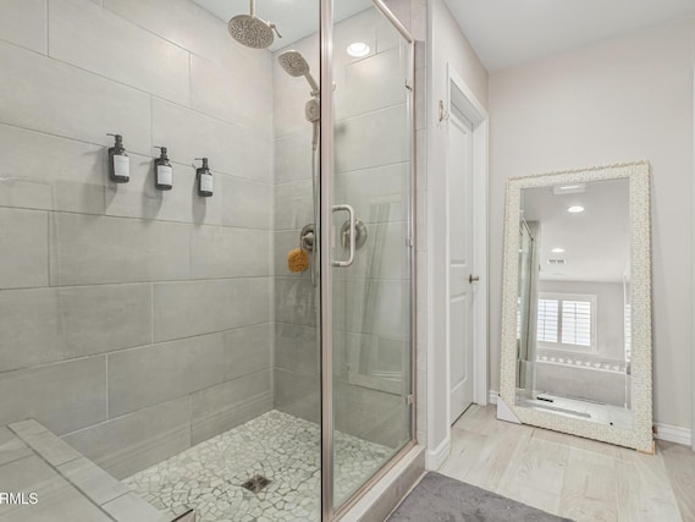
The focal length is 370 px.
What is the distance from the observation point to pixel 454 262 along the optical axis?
2525 millimetres

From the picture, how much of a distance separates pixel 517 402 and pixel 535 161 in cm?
171

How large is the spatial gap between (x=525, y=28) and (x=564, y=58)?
464 millimetres

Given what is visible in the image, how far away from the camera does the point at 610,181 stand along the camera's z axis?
2422mm

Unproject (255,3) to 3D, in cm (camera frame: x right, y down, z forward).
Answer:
(-31, -88, 126)

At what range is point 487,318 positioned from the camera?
113 inches

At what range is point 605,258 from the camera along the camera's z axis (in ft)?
7.99

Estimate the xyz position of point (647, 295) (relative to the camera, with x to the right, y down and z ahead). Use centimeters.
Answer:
(181, 21, 226)

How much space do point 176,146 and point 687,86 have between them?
286 cm

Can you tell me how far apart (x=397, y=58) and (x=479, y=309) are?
73.0 inches

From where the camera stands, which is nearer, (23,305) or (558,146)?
(23,305)

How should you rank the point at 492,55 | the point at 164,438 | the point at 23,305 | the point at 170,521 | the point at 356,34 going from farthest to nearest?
the point at 492,55 > the point at 356,34 > the point at 164,438 > the point at 23,305 > the point at 170,521

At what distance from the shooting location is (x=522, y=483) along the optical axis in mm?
1818

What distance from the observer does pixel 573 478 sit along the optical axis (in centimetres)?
186

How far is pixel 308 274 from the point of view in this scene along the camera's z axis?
141 centimetres

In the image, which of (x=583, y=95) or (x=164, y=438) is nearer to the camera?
(x=164, y=438)

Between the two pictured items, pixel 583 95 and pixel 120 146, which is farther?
pixel 583 95

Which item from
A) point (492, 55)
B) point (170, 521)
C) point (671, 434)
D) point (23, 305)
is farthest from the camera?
point (492, 55)

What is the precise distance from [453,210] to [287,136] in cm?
145

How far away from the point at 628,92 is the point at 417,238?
1.77 meters

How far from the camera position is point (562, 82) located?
2.62 metres

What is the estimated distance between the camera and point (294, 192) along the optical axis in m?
1.43

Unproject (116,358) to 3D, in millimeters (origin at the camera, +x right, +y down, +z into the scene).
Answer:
(-782, 331, 1238)
